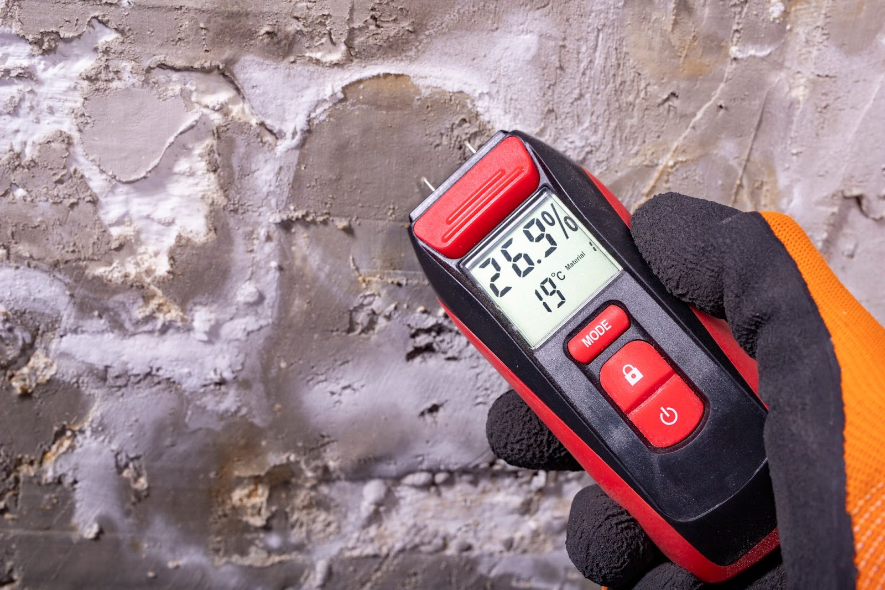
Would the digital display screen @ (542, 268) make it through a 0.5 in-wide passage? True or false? False.
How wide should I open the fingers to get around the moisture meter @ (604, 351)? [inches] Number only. 2
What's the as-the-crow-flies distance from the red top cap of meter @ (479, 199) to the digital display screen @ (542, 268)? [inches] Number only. 1
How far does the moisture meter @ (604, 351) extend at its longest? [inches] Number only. 5
